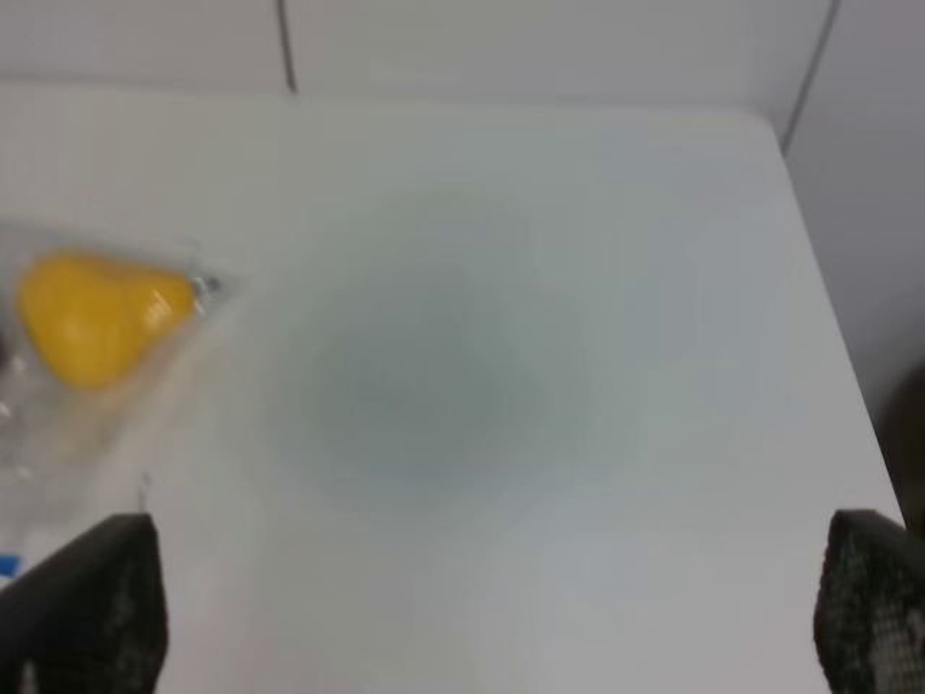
**Question:** How should I move, left or right, to get my gripper in line with the yellow fruit? Return JSON.
**Answer:** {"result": "left"}

**Question:** Along the gripper's forward direction, how far do the fingertips have left to the yellow fruit? Use m. Return JSON.
**Answer:** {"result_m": 0.369}

